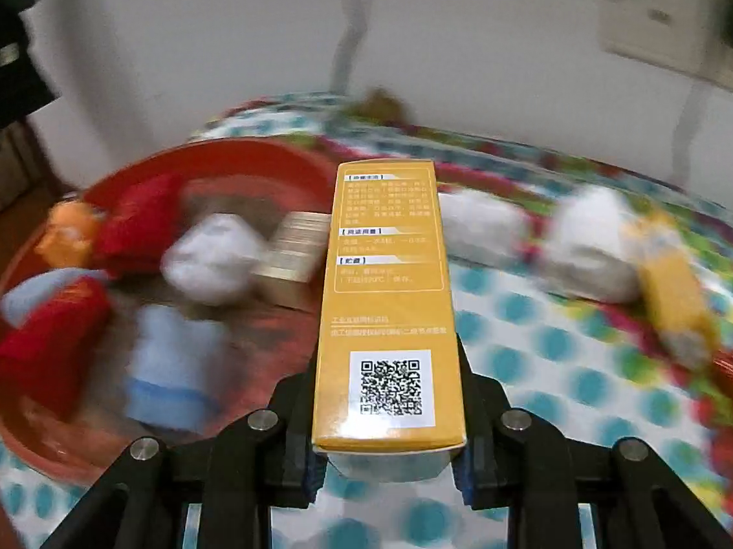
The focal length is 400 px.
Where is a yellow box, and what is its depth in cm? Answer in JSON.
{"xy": [387, 389], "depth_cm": 7.9}
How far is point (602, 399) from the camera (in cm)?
17.0
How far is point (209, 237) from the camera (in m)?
0.220
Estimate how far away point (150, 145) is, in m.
0.601
